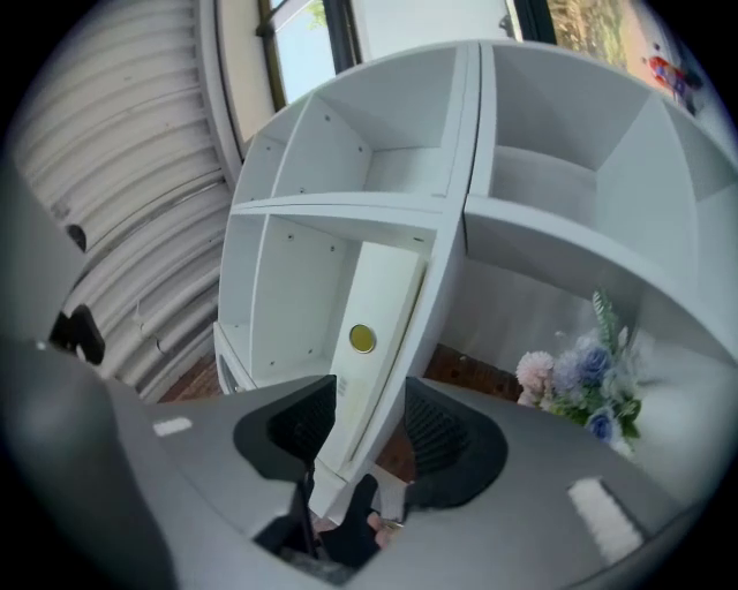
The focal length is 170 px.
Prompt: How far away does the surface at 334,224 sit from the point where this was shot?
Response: Approx. 0.246 metres.

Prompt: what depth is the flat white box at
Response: Approx. 0.150 metres.

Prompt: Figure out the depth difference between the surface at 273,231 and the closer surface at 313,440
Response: Approx. 0.222 metres.

